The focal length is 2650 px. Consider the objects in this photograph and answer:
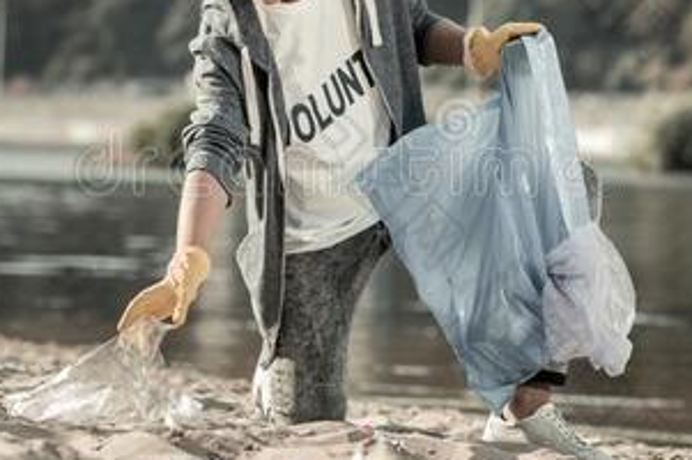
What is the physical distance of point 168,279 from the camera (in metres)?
5.82

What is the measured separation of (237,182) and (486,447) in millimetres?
851

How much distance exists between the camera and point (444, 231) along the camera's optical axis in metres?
6.34

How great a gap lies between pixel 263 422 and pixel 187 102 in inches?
1948

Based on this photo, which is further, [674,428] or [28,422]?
[674,428]

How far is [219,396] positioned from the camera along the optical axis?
361 inches

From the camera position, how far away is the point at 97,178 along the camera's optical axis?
149 ft

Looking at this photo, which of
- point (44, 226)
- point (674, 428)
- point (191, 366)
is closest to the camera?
point (674, 428)

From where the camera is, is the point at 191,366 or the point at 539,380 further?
the point at 191,366

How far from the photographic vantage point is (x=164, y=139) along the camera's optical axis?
51.7 m

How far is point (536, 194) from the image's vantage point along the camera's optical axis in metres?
6.34

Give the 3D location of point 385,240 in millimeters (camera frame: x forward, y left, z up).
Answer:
(6492, -96, -25)

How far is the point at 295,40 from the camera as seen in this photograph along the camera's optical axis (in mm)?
6205

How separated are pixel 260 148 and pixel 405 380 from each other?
550cm

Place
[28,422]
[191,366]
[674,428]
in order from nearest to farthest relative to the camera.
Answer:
[28,422] < [674,428] < [191,366]

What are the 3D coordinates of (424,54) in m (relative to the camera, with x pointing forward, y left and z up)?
(6.55, -0.19, 0.43)

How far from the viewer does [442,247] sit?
250 inches

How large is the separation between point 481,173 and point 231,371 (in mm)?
5447

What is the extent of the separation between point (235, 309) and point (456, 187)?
9.81 m

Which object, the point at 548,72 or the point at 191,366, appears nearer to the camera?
the point at 548,72

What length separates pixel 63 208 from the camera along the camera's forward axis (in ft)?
112

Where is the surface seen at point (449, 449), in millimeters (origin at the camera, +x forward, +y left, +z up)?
(6178, -240, -509)

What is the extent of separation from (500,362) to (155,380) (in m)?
0.82
